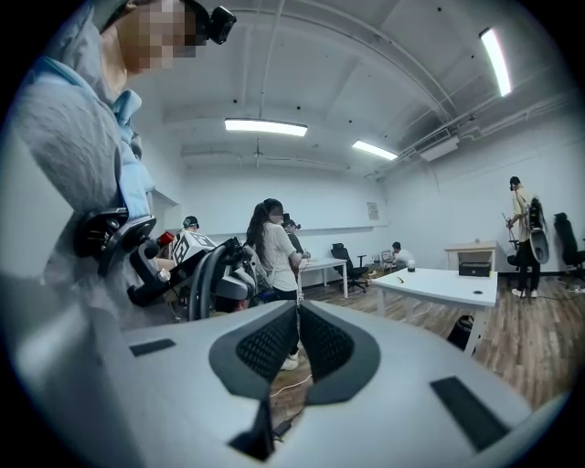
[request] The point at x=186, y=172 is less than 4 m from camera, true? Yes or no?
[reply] Yes.
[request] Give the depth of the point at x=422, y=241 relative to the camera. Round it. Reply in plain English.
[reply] Around 3.0 m.
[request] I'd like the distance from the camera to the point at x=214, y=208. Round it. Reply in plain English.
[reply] 2.7 m.
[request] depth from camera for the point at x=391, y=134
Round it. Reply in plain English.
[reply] Roughly 2.4 m.
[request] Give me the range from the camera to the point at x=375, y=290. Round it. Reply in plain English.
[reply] Approximately 2.5 m.
